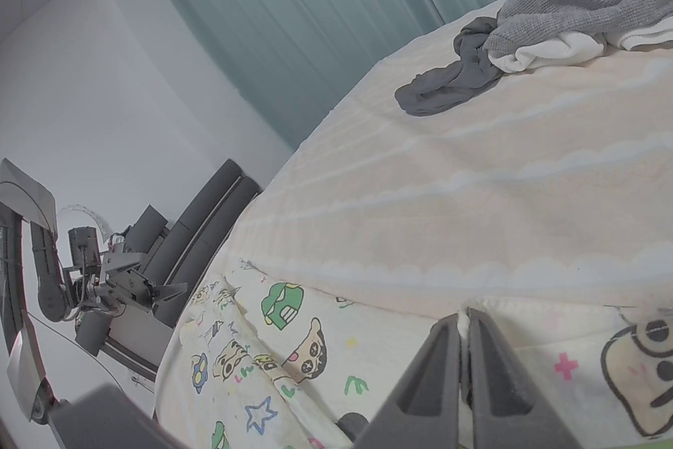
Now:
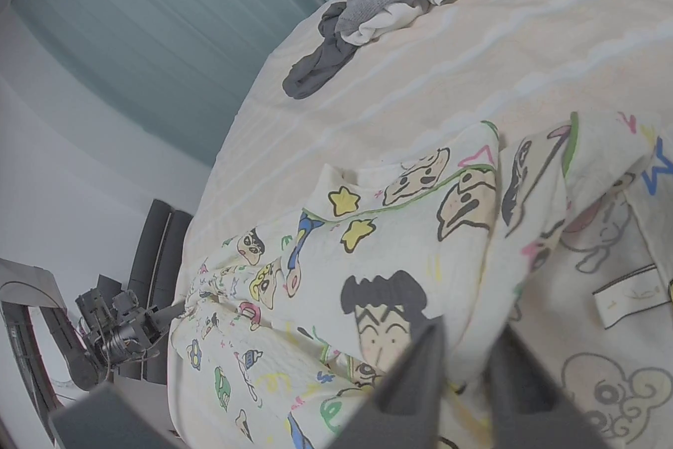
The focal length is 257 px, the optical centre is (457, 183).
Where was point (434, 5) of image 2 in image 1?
[621, 49]
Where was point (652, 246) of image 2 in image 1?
out of view
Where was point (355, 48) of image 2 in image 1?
[502, 75]
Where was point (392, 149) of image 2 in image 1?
[599, 256]
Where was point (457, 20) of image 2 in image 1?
[672, 76]
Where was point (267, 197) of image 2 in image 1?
[348, 230]
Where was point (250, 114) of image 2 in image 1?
[348, 114]
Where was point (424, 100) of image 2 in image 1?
[651, 186]
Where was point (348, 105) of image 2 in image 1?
[498, 147]
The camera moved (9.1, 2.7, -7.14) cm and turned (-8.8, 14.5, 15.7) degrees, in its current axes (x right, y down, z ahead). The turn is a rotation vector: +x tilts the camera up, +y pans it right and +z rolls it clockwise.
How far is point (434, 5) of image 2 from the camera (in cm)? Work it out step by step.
Same point in image 1: (621, 49)
Lens distortion: too large to triangulate
Estimated depth ≈ 28.8 cm
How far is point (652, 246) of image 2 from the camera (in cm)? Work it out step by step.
Same point in image 1: out of view, so can't triangulate
Estimated depth ≈ 8.9 cm
